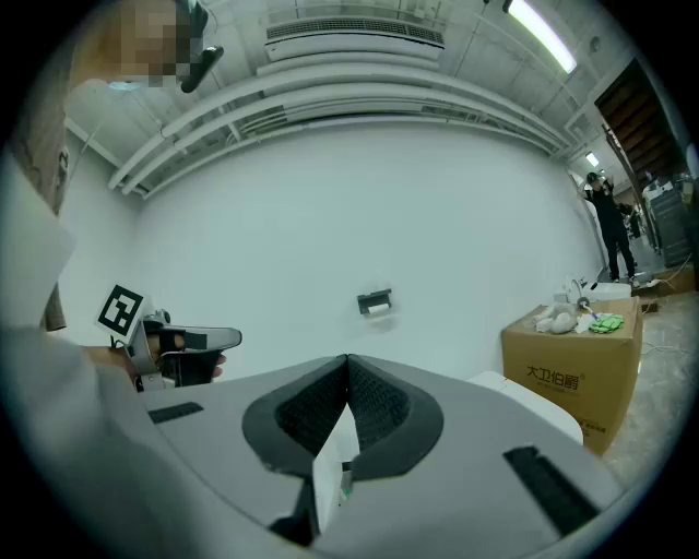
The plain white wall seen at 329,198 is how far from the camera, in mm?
997 millimetres.
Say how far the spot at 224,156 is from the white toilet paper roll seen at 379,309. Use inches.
72 inches.
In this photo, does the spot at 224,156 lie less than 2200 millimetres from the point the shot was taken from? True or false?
True.
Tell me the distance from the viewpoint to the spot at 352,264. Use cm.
92 centimetres.
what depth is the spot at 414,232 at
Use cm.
97 centimetres.
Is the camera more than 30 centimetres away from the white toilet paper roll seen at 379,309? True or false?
True.
